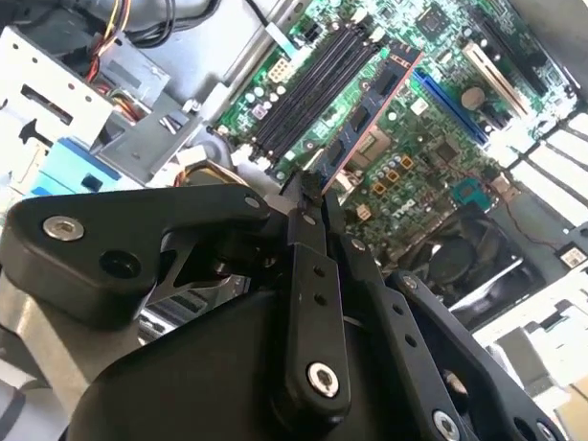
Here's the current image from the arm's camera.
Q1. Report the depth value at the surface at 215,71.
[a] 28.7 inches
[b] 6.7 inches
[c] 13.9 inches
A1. c

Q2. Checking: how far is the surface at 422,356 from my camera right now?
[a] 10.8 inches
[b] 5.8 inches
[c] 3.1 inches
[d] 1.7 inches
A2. c

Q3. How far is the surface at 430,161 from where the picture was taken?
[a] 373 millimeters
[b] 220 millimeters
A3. a

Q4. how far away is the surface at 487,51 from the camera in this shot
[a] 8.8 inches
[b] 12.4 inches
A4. b

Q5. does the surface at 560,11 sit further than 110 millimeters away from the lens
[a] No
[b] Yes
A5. b

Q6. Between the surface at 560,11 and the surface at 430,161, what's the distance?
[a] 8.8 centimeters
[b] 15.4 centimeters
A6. b

